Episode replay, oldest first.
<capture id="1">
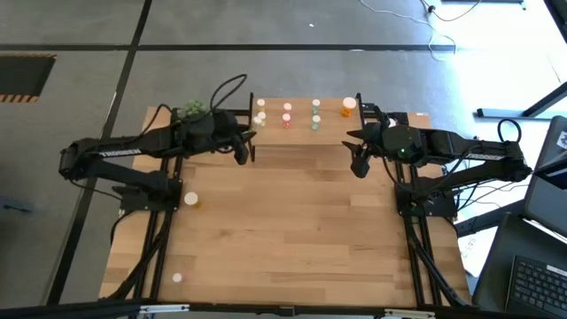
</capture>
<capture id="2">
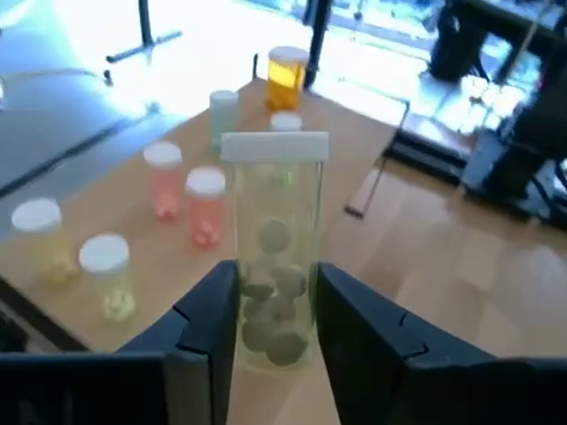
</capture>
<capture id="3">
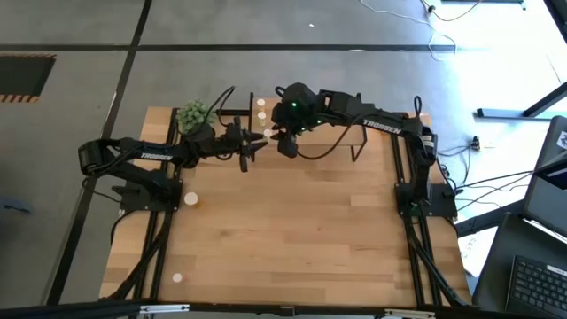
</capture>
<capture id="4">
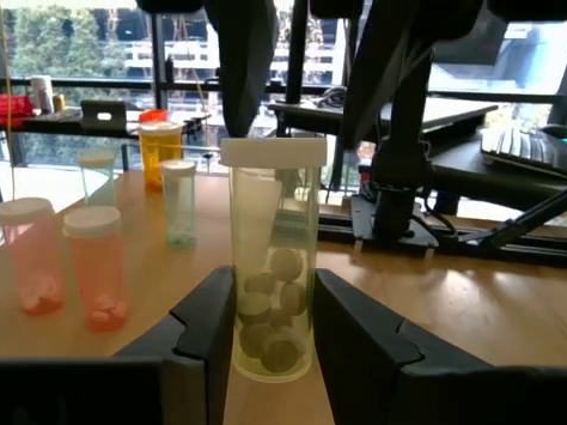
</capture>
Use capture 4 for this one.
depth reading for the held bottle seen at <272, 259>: 9.7 centimeters
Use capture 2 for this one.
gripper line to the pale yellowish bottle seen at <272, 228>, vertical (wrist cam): up by 1.9 centimeters
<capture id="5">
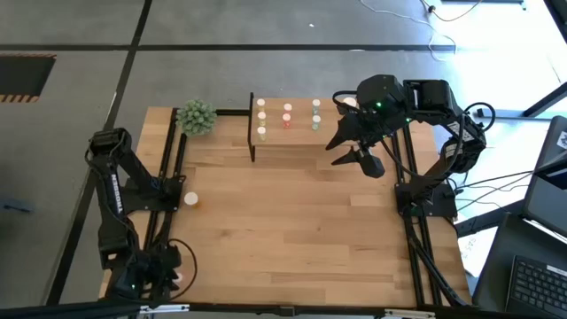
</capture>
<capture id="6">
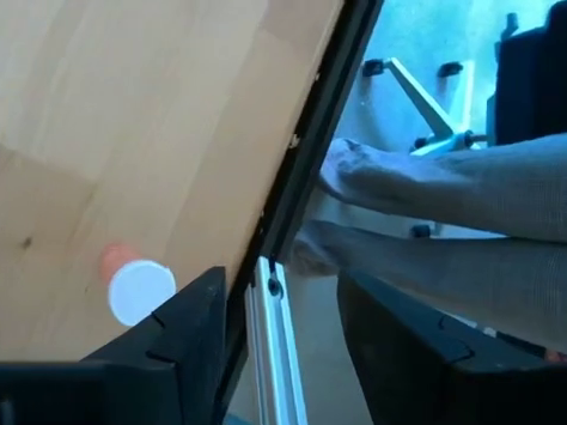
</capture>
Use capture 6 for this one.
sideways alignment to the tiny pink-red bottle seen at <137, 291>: left by 4.9 centimeters
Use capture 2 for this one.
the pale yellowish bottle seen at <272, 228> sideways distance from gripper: left by 0.2 centimeters
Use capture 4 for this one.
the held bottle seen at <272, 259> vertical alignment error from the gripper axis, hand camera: up by 1.3 centimeters
